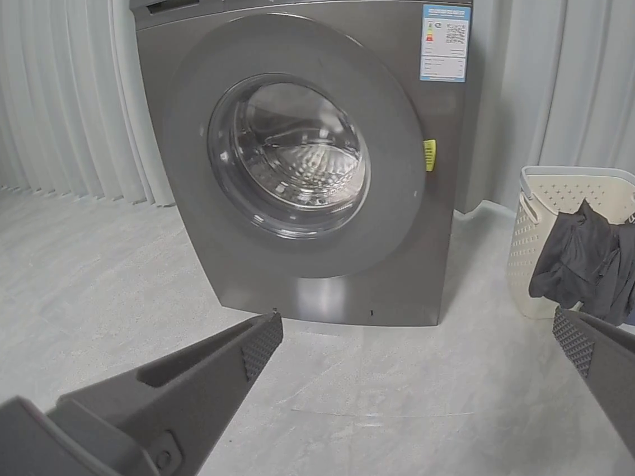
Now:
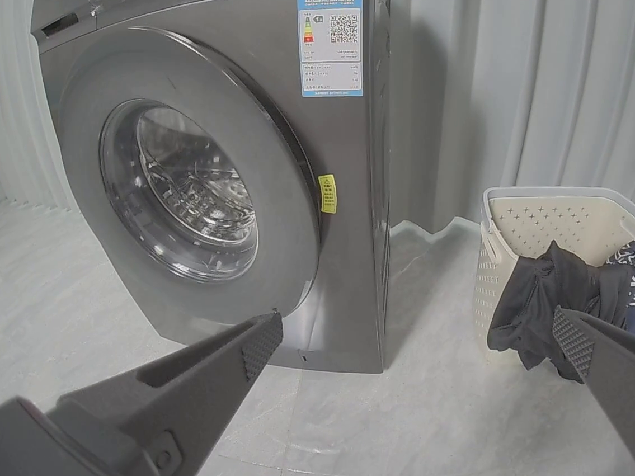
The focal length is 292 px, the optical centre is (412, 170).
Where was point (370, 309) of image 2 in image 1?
[442, 257]
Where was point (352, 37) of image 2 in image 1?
[460, 40]
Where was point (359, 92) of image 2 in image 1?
[462, 79]
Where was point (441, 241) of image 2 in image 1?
[472, 221]
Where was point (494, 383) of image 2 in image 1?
[531, 333]
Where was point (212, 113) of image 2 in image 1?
[352, 88]
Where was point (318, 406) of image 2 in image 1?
[383, 357]
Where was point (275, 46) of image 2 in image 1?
[403, 41]
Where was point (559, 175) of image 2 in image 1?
[576, 163]
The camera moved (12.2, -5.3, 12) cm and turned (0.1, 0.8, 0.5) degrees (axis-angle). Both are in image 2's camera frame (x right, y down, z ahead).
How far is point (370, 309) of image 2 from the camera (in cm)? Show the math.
Same point in image 1: (442, 257)
Lens distortion: too large to triangulate
Depth by eye ≈ 44.7 cm
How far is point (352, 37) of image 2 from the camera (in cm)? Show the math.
Same point in image 1: (460, 40)
Lens distortion: too large to triangulate
Depth by eye ≈ 27.3 cm
